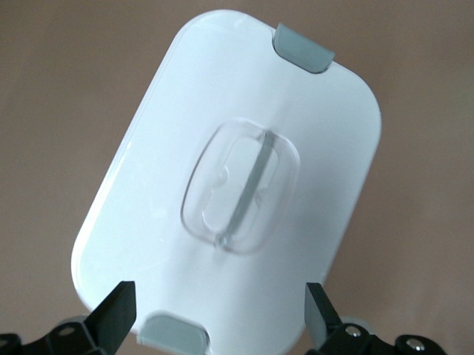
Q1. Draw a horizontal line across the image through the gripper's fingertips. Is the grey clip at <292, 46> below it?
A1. No.

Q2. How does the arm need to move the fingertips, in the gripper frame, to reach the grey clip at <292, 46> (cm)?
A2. About 6.3 centimetres right, 18.7 centimetres up and 14.1 centimetres forward.

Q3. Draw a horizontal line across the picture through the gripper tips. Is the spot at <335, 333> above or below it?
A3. The spot at <335, 333> appears below the gripper tips in the picture.

